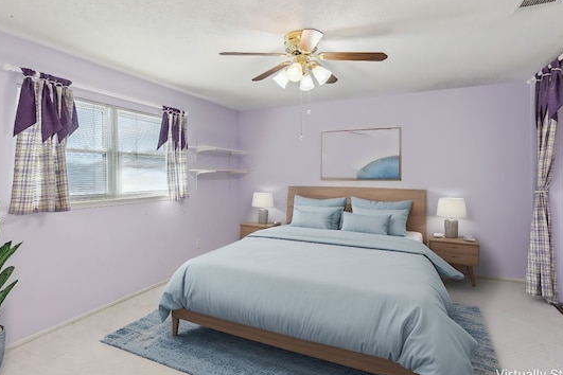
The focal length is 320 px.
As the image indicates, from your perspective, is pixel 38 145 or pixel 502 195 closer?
pixel 38 145

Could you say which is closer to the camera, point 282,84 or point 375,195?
point 282,84

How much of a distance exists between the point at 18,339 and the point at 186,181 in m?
2.15

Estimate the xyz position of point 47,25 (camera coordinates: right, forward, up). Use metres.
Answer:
(-1.70, 2.26, 1.18)

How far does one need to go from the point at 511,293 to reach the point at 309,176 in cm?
275

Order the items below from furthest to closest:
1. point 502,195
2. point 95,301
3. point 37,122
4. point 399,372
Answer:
point 502,195, point 95,301, point 37,122, point 399,372

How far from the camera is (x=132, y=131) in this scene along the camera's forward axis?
3.47 metres

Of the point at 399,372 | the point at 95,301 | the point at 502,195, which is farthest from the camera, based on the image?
the point at 502,195

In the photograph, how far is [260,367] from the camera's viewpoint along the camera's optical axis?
2.21 m

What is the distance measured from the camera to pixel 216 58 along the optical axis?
291cm

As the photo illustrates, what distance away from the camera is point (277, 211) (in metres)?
5.04

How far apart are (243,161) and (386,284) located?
3577 millimetres

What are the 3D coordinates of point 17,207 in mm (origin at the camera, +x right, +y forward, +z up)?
(-1978, 2366, -145)

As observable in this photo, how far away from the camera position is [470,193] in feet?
13.0

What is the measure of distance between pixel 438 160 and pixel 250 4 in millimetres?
3144

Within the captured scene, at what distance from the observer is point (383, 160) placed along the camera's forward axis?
4.33 metres

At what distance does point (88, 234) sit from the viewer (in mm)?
2966

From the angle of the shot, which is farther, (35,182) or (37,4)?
(35,182)

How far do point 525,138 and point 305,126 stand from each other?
270 centimetres

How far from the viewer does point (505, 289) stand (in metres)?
3.59

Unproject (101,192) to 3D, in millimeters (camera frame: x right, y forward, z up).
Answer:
(-1807, 3173, -45)

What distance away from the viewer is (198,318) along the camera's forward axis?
250cm

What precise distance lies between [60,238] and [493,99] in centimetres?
479
